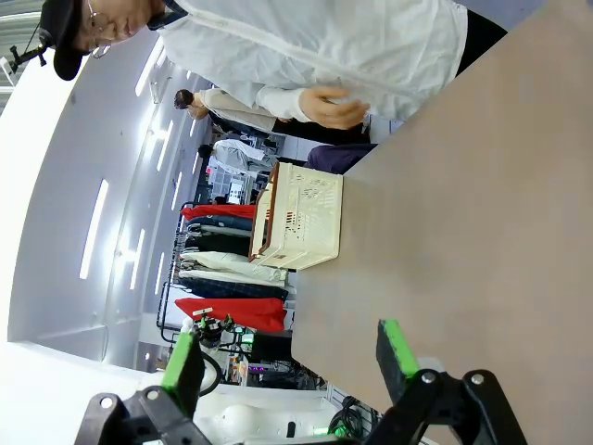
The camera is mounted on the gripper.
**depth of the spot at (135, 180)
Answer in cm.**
The camera is 475.0 centimetres from the spot at (135, 180).

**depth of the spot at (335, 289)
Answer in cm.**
The camera is 90.6 centimetres from the spot at (335, 289).

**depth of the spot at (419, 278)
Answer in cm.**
The camera is 54.5 centimetres from the spot at (419, 278).

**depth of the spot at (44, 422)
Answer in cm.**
The camera is 143.9 centimetres from the spot at (44, 422).

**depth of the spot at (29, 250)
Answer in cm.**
The camera is 199.7 centimetres from the spot at (29, 250).

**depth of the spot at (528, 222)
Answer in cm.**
The camera is 33.3 centimetres from the spot at (528, 222).

